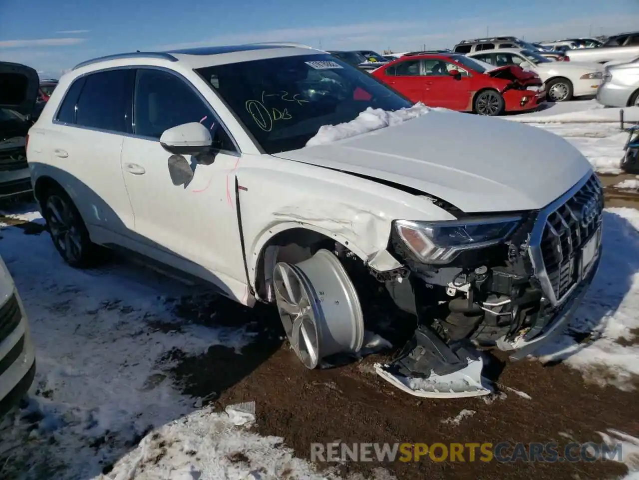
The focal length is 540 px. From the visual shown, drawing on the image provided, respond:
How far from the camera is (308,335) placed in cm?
306

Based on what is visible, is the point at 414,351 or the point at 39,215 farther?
the point at 39,215

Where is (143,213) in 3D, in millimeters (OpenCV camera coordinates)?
(-1270, -193, 3863)

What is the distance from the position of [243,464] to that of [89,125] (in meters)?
3.05

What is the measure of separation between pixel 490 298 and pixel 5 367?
92.1 inches

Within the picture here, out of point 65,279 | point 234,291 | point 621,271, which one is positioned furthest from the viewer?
point 65,279

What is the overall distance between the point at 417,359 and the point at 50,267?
3.90 meters

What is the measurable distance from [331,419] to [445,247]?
3.71 ft

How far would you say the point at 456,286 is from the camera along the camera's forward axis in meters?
2.53

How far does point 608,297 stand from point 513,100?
9.84m

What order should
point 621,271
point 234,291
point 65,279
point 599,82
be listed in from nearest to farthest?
point 234,291 → point 621,271 → point 65,279 → point 599,82

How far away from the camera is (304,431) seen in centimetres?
275

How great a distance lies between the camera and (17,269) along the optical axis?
5.19 meters

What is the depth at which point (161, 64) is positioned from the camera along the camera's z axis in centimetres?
369

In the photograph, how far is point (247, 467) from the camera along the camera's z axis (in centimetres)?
253

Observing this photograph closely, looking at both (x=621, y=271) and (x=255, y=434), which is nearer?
(x=255, y=434)

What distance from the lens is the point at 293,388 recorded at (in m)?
3.11

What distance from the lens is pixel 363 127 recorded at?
339cm

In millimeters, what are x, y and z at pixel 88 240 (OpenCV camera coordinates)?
(-2082, 7, 4816)

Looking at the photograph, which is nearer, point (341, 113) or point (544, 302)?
point (544, 302)

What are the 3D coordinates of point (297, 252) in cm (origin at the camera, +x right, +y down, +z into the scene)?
(-13, 7, 321)

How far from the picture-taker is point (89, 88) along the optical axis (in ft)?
14.5

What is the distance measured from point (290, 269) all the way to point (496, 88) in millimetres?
11030
